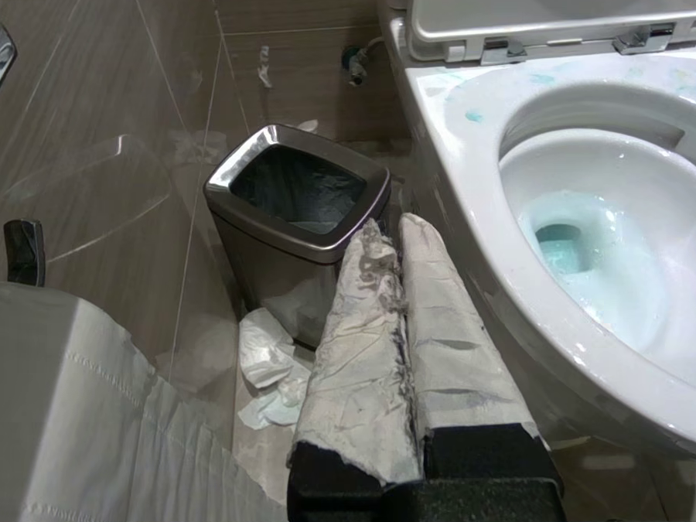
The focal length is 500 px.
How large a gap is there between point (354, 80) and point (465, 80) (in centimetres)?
44.6

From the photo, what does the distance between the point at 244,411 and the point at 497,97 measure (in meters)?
0.57

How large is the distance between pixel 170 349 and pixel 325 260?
0.689 feet

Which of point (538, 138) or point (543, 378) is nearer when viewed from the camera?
point (543, 378)

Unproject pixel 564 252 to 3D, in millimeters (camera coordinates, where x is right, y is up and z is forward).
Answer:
(299, 12, 689)

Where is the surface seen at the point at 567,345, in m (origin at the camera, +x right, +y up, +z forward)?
(0.170, -0.065, 0.385)

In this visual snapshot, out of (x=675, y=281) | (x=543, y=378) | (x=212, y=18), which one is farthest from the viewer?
(x=212, y=18)

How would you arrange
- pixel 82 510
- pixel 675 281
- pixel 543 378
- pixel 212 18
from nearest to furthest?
pixel 82 510, pixel 543 378, pixel 675 281, pixel 212 18

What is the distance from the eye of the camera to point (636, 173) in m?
0.63

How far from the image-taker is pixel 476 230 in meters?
0.45

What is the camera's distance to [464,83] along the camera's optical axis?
589 millimetres

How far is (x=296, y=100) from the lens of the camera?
3.572ft

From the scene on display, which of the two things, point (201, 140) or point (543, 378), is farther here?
point (201, 140)

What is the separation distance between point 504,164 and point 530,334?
0.29m

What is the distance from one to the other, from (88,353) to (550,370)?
0.35 m

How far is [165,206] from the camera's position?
0.55 m

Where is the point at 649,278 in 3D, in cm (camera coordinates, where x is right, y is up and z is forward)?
(35.6, -2.1, 58.6)

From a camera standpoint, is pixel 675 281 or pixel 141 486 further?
pixel 675 281

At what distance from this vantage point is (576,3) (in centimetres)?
57.1

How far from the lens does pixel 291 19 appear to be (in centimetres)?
94.3

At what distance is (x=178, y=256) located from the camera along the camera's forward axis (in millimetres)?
581

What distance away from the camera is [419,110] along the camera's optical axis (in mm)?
562

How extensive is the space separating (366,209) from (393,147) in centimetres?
60.5
